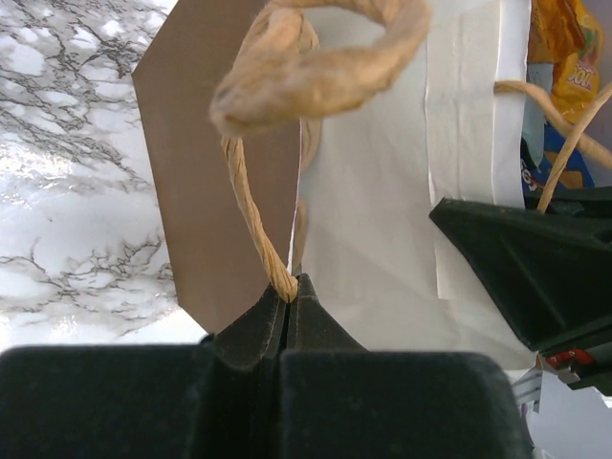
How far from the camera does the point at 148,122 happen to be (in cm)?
30.0

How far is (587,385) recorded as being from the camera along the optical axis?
5.94 inches

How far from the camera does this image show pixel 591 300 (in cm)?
15.0

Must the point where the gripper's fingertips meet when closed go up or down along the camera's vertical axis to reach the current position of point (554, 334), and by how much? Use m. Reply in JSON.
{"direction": "down", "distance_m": 0.025}

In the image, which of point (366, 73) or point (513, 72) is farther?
point (513, 72)

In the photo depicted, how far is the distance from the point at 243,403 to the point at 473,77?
18.6 cm

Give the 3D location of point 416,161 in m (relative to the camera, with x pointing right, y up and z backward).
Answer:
(0.062, 0.042, -0.215)

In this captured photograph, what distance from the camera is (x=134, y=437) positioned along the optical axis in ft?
0.10

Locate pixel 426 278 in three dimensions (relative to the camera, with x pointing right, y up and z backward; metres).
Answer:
(0.073, -0.028, -0.231)

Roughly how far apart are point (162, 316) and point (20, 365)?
0.34 m

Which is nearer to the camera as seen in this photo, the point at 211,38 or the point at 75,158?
the point at 211,38

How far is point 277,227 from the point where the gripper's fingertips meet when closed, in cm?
2.4

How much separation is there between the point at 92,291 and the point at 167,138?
14.8cm

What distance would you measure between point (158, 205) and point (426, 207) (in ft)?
0.77

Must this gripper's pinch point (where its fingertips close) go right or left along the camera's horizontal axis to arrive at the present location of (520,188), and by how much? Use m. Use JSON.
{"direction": "right", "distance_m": 0.106}

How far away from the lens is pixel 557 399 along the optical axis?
0.76 metres

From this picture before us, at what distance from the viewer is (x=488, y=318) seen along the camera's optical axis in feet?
0.67

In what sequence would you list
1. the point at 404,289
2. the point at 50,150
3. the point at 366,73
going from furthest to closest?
the point at 50,150, the point at 404,289, the point at 366,73

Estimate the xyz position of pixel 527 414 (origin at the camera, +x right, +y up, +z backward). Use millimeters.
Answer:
(459, -379, -777)

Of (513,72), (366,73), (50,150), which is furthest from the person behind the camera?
(50,150)

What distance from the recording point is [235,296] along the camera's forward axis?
8.80 inches

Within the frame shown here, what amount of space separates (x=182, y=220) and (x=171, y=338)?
0.436 feet

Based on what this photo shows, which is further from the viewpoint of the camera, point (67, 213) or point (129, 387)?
point (67, 213)

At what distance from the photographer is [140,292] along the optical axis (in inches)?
13.09

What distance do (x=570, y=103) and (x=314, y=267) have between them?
64.0cm

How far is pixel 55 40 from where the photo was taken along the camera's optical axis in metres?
0.28

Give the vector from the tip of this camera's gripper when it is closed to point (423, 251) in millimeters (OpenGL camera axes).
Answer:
(77, 8, -80)
